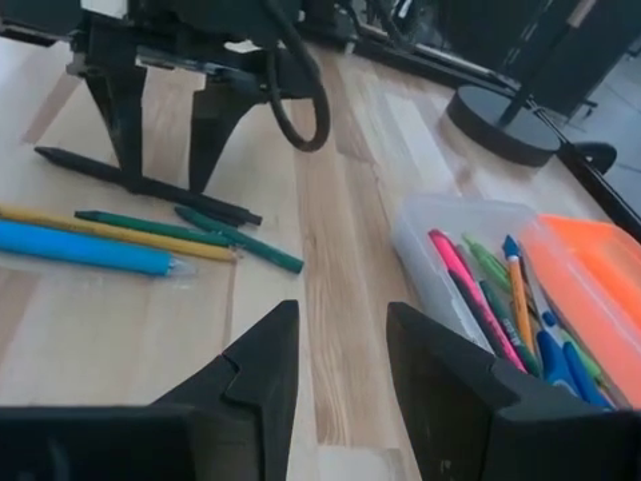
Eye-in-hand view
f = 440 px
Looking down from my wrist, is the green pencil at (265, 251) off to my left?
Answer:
yep
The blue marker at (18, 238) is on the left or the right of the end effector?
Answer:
left
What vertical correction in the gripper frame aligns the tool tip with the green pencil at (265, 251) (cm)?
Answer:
down by 4.4
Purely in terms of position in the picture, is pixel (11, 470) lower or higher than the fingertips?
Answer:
lower
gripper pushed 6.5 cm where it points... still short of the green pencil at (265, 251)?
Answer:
yep
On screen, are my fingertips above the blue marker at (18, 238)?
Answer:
nope
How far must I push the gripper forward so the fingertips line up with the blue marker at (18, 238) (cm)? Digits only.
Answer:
10.3
